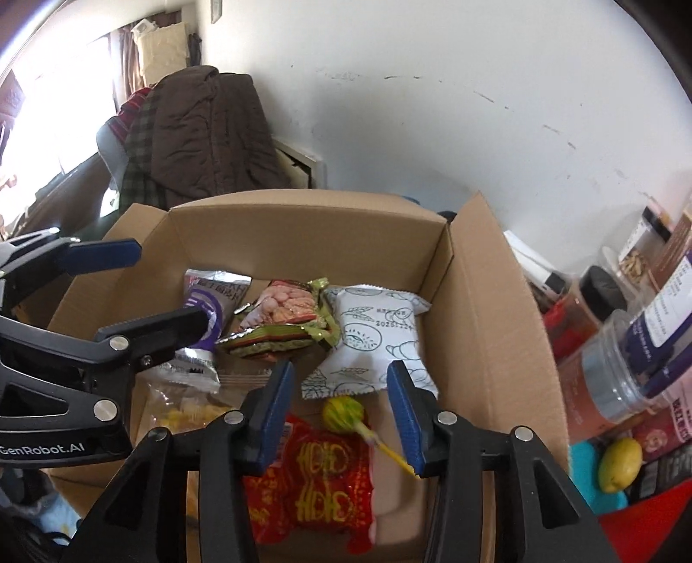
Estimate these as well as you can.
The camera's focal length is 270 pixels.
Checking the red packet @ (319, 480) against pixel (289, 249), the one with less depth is the red packet @ (319, 480).
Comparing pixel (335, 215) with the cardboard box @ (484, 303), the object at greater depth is pixel (335, 215).
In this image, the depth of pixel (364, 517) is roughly 11.2 cm.
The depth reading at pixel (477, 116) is 28.7 cm.
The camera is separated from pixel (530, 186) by 27.4 cm.
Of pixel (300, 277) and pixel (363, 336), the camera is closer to pixel (363, 336).
